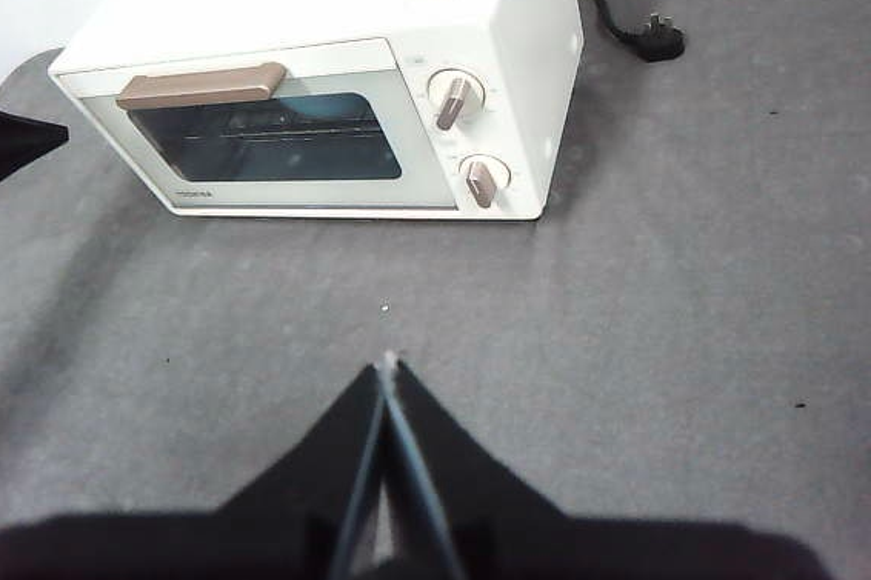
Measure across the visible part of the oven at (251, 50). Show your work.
True span ≈ 41.2 cm
Opposite edges: (65, 50), (582, 50)
Span in pixels = 582 - 65 = 517 px
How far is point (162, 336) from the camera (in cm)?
60.5
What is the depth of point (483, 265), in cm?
53.4
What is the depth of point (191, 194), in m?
0.634
